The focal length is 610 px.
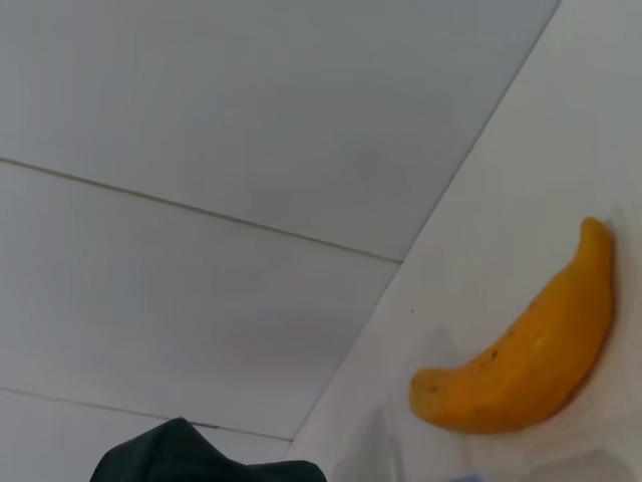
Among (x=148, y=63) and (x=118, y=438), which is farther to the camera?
(x=118, y=438)

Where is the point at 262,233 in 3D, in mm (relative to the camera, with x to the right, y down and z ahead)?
(-59, -9, 547)

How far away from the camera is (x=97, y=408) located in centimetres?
74.0

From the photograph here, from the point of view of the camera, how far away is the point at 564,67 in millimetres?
380

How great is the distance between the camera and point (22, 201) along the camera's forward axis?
1.717 feet

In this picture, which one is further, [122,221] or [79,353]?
[79,353]

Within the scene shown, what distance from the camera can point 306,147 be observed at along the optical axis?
48.6cm

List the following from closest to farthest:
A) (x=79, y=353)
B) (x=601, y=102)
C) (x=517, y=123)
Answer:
(x=601, y=102), (x=517, y=123), (x=79, y=353)

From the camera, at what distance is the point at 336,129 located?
18.73 inches

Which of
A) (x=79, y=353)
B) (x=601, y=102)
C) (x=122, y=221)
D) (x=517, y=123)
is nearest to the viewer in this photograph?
(x=601, y=102)

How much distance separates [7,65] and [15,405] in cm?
46.1

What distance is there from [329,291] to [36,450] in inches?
19.47

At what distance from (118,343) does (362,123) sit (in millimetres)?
368

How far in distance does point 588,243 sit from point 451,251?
183 millimetres

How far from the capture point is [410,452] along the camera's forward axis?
439mm

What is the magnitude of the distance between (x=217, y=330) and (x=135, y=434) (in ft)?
0.790

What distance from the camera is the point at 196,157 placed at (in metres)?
0.492

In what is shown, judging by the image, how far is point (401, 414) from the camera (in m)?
0.473

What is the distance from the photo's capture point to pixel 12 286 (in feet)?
1.946

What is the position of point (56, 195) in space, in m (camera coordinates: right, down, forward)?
(-0.229, -0.040, 0.518)

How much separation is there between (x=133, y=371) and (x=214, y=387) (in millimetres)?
92

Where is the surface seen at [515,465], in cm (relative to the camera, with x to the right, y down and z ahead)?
(9.6, 11.4, 31.4)
